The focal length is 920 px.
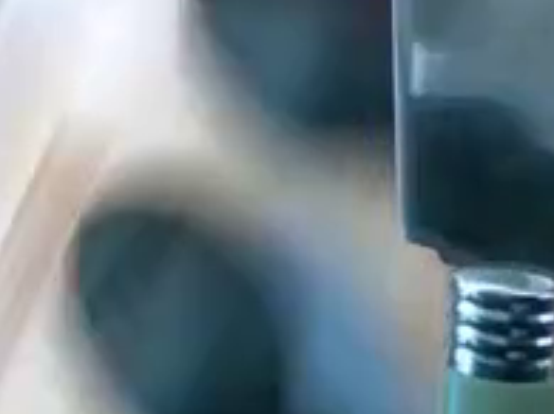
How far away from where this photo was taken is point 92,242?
0.32 metres

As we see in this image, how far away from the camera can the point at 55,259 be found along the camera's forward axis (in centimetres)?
32.3

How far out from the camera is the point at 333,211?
28.4 cm

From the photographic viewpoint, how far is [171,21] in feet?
1.04

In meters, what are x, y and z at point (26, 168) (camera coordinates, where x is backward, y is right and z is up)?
(-0.332, -0.084, 0.012)

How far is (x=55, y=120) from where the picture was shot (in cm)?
33.0

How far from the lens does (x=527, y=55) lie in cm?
8.0

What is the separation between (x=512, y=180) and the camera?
0.268 feet

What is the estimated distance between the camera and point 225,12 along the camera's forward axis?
0.31 metres

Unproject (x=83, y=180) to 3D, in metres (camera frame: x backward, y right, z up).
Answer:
(-0.322, -0.063, 0.008)

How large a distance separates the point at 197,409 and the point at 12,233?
0.303ft

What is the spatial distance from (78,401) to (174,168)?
84 mm

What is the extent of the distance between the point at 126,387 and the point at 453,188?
238 millimetres

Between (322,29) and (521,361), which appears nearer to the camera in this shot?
(521,361)

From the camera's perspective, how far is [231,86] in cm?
30.5

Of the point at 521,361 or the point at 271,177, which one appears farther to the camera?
the point at 271,177

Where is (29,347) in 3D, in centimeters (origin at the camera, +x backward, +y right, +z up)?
(-32.2, -8.3, -4.8)

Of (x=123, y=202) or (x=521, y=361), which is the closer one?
(x=521, y=361)

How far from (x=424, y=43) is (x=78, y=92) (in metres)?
0.26
